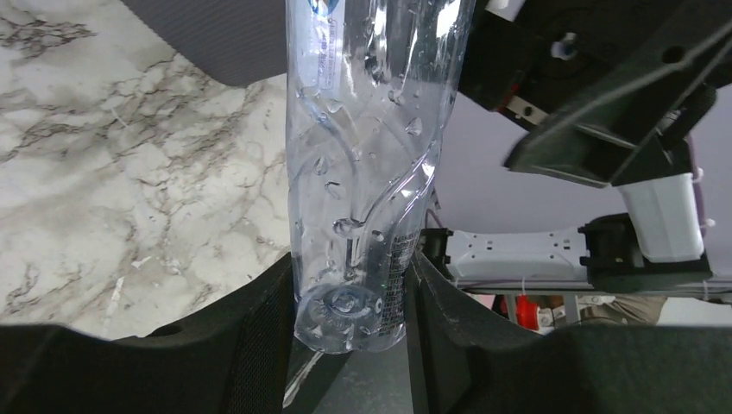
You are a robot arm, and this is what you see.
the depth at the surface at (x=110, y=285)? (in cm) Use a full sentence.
The z-distance from the camera to the surface at (x=110, y=285) is 32.5 centimetres.
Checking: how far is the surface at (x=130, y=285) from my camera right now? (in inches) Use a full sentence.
The z-distance from the camera to the surface at (x=130, y=285) is 13.3 inches.
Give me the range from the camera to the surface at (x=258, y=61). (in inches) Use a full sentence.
The surface at (x=258, y=61) appears at a camera distance of 15.5 inches.
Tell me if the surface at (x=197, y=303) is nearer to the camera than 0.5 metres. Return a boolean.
True
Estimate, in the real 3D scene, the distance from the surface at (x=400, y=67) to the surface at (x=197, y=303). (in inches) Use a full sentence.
The surface at (x=197, y=303) lies at a distance from the surface at (x=400, y=67) of about 14.8 inches.
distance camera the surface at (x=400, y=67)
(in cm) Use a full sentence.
From the lens, the surface at (x=400, y=67) is about 9.7 centimetres away.
